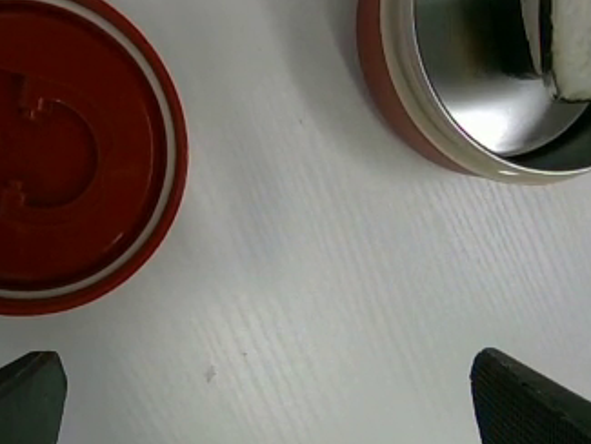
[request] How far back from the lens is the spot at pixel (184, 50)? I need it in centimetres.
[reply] roughly 26.5 cm
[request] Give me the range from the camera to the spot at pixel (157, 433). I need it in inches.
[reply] roughly 11.0 in
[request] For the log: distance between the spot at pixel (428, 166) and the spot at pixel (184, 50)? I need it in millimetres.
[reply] roughly 106 mm
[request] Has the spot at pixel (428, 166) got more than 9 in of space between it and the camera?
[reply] yes
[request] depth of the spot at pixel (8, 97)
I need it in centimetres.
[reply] roughly 24.8 cm
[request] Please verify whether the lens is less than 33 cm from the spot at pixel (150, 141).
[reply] yes
